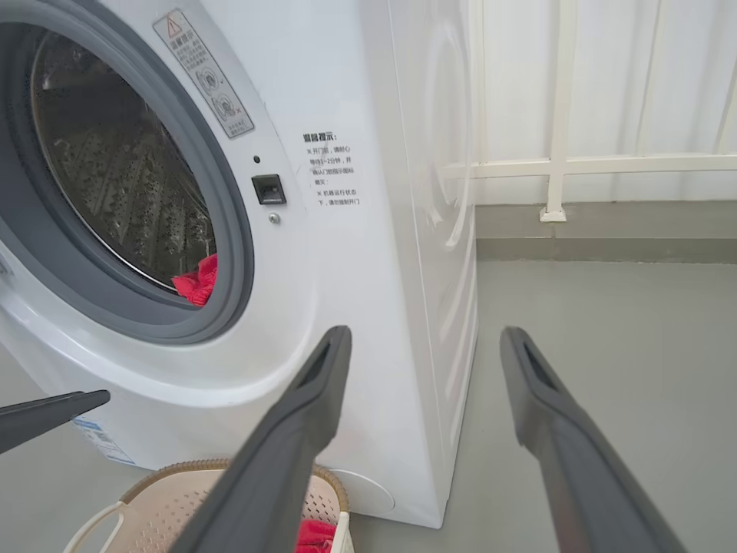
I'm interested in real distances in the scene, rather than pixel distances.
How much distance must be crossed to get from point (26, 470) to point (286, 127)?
0.871 metres

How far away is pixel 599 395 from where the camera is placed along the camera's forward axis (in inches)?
22.93

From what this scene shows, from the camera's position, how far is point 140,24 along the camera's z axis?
0.245 metres

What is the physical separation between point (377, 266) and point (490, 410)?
0.452 m

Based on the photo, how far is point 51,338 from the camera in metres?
0.486

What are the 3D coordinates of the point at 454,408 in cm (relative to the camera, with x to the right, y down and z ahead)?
(10.9, 17.1, 47.2)

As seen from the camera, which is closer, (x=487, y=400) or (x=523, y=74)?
(x=487, y=400)

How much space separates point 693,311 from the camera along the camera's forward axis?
694mm

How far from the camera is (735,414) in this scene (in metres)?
0.497

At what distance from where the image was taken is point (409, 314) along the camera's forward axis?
0.284m

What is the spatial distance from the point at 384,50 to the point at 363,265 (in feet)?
0.438

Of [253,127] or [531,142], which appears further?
[531,142]

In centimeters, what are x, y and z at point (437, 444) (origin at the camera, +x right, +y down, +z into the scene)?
(7.2, 17.7, 38.6)

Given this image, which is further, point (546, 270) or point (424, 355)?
point (546, 270)

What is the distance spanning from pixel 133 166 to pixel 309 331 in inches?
17.69

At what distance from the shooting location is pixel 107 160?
0.542 metres

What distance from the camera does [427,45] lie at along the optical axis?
0.292 m

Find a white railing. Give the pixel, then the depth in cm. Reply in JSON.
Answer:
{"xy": [560, 166], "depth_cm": 89.7}
